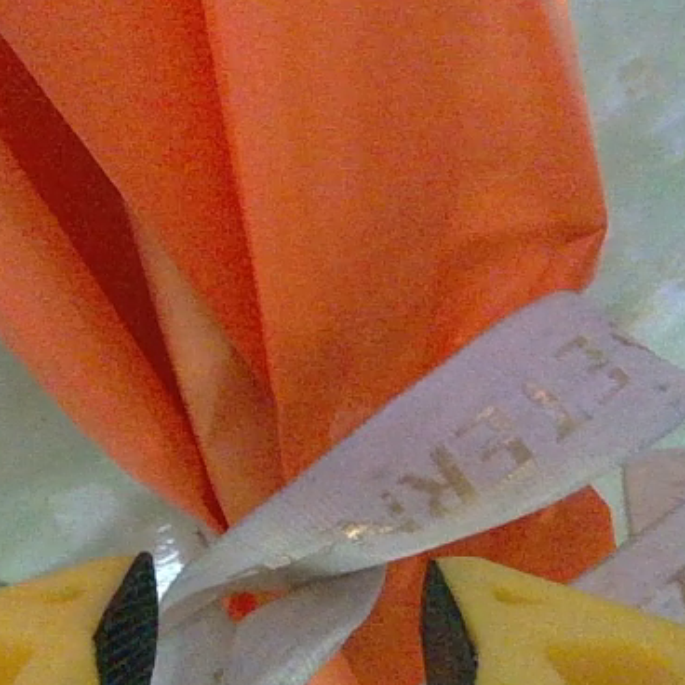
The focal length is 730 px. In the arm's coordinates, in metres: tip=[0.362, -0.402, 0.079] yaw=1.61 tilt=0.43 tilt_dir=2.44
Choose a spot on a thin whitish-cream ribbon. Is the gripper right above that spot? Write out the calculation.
Thin whitish-cream ribbon: pixel (486, 432)
Spot straight below the gripper: (279, 529)
Error right in the picture ≈ 0.028 m
Error up in the picture ≈ 0.014 m
Picture right, in the arm's axes = (cos(yaw), sin(yaw)) = (cos(1.61), sin(1.61)) = (-0.039, 0.999)
Picture up, in the arm's axes = (-sin(yaw), cos(yaw)) = (-0.999, -0.039)
Move = error right × picture right + error up × picture up = 0.028 × (-0.039, 0.999) + 0.014 × (-0.999, -0.039) = (-0.015, 0.027) m
Target = tip + move = (0.362, -0.402) + (-0.015, 0.027) = (0.347, -0.375) m
Length of the move = √((-0.015)² + 0.027²) = 0.031 m
Lined up (within 0.02 m)? 0.031 ≥ 0.02, so no
